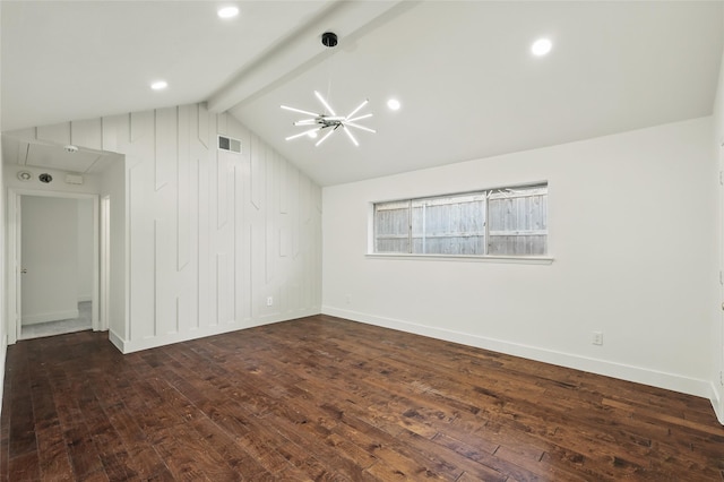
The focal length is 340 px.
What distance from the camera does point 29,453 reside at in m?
2.15

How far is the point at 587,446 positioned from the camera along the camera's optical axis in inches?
86.3

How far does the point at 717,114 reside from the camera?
262 cm

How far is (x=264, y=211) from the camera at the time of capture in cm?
550

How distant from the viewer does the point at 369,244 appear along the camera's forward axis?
226 inches

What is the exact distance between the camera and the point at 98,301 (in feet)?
17.1

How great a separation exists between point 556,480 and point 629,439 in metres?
0.82

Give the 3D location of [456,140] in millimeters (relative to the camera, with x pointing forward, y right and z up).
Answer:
(4109, 1145, 1214)

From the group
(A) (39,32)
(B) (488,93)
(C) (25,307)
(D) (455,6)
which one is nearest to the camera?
(A) (39,32)

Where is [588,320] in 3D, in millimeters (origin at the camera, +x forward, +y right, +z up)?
(3455, 2312, -813)

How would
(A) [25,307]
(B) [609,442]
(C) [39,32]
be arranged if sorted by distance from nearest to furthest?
(C) [39,32] → (B) [609,442] → (A) [25,307]

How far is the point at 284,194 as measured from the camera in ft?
19.0

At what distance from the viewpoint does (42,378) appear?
336cm

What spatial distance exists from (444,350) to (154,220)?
4.01m

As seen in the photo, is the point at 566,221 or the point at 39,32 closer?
the point at 39,32

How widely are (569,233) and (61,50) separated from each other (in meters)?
4.47

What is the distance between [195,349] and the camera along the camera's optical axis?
425 centimetres

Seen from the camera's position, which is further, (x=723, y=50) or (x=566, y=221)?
(x=566, y=221)

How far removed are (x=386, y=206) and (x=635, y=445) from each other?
4159mm

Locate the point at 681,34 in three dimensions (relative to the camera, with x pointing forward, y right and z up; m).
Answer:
(2.39, 2.25, 1.45)

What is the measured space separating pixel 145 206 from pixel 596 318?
209 inches

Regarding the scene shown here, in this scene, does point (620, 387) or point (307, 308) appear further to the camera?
point (307, 308)

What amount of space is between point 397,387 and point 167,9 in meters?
3.31
